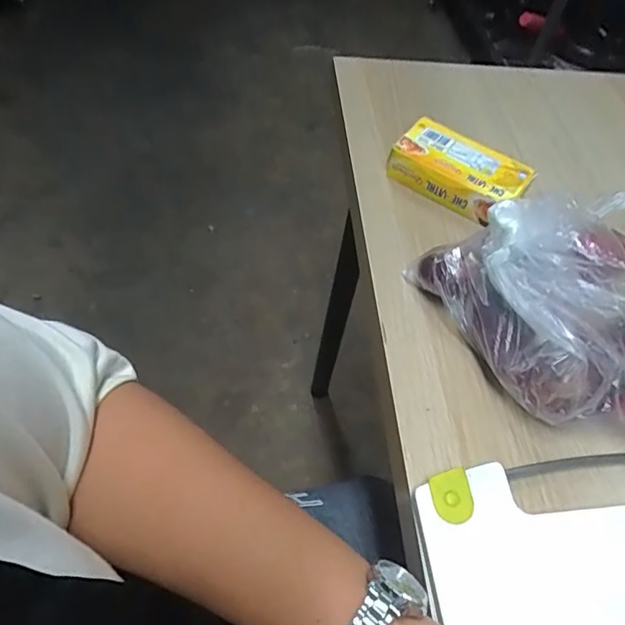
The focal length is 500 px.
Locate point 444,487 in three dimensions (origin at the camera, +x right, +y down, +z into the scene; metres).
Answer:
(0.077, 0.102, 0.294)

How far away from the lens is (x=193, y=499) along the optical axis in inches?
10.31

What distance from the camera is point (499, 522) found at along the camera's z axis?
288mm

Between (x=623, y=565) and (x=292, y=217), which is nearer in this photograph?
(x=623, y=565)

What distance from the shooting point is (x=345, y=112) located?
1.683 ft

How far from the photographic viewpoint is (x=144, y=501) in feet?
0.845

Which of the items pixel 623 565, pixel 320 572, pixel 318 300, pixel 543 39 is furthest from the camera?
pixel 543 39

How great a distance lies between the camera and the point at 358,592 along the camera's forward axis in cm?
22.6

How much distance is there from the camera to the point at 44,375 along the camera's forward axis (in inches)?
9.74

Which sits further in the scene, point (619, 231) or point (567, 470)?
point (619, 231)

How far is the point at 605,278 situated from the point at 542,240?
42 mm

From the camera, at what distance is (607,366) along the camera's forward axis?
0.990ft

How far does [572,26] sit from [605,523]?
153.6 centimetres

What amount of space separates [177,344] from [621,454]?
39.21 inches

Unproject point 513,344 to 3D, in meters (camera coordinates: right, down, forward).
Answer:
(0.129, 0.021, 0.322)

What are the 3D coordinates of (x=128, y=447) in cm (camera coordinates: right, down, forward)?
(-10.2, 7.5, 27.9)

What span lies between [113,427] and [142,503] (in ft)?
0.169

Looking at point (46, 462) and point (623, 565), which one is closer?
point (46, 462)

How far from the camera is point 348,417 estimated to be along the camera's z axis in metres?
1.093

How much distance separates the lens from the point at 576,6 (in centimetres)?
135.1

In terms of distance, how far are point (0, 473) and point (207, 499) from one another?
0.316ft

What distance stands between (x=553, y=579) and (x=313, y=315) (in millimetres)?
1014

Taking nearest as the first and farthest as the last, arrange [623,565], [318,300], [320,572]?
1. [320,572]
2. [623,565]
3. [318,300]
